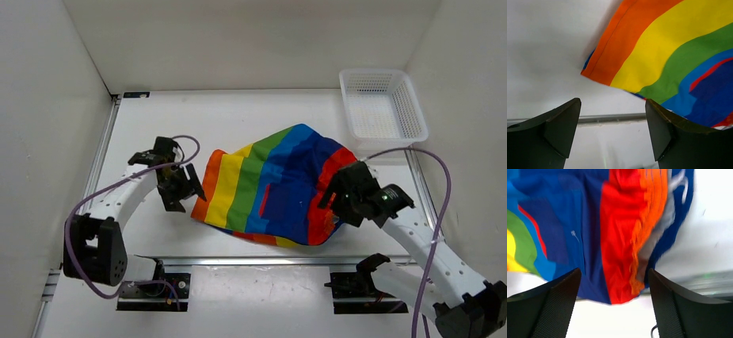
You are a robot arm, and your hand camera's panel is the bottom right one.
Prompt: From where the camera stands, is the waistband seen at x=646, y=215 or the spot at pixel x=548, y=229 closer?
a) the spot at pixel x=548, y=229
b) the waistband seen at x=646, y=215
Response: b

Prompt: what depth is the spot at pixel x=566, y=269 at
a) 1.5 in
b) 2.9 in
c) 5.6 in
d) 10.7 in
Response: d

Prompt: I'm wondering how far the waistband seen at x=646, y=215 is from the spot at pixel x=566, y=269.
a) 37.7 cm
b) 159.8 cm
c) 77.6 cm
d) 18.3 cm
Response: d

